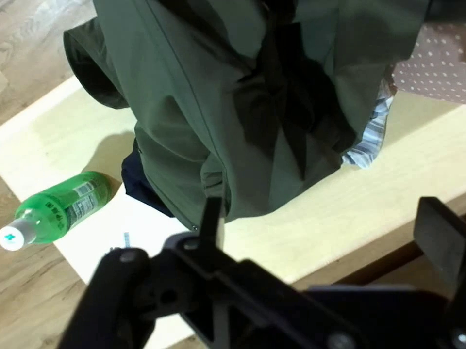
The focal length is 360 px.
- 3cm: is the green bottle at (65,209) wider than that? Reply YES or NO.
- YES
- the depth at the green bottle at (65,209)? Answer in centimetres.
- Looks like 46.8cm.
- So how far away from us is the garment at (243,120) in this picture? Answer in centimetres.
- 29.5cm, roughly.
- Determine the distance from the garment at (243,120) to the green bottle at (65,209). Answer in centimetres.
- 30.8cm or so.
